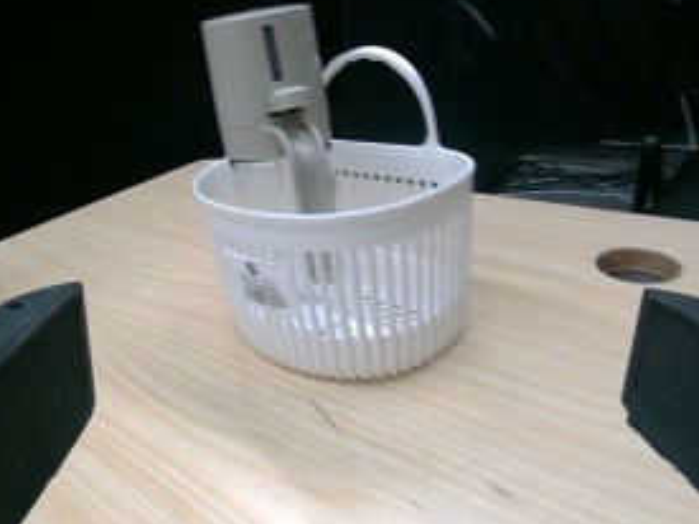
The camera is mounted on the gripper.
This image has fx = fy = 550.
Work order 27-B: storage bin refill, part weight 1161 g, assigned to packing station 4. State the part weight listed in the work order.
The part weight listed is 1161 g.
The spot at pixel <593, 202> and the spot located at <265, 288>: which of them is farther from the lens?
spot at pixel <593, 202>
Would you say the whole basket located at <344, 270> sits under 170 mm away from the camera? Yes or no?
No
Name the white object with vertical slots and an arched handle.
A basket
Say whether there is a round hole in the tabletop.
Yes, there is.
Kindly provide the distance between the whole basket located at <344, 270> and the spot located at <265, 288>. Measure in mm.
48
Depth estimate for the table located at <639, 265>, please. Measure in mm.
402
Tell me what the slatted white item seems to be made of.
Plastic
